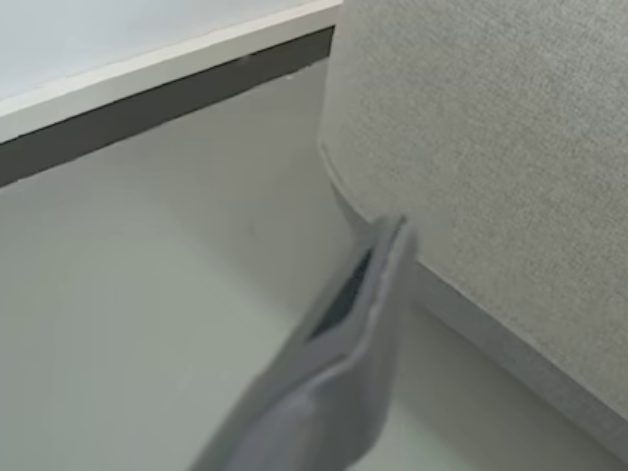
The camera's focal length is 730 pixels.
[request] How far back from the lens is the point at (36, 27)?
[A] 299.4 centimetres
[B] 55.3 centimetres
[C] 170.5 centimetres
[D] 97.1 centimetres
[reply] B
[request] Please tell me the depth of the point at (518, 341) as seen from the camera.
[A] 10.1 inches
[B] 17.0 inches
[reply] B
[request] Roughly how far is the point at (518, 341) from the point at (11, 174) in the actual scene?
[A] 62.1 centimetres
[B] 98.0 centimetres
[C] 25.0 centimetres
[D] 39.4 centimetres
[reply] D
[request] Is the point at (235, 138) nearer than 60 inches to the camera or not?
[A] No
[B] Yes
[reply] B
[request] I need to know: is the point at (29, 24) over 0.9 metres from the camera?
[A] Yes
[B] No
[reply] B
